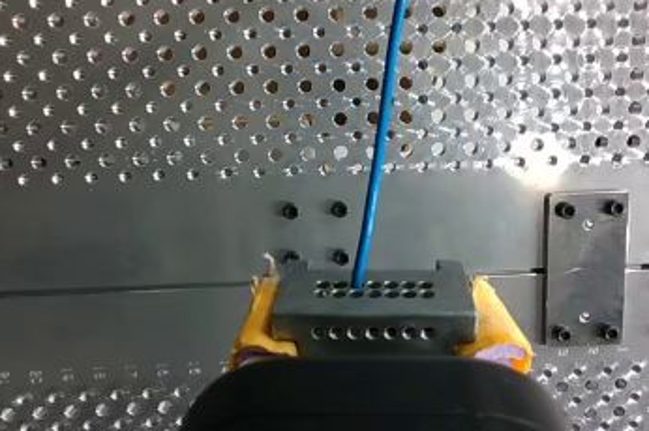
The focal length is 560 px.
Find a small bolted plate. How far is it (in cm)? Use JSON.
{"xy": [586, 216], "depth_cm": 35.1}
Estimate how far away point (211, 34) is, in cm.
32.9
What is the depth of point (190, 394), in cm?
36.6
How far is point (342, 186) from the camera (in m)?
0.347
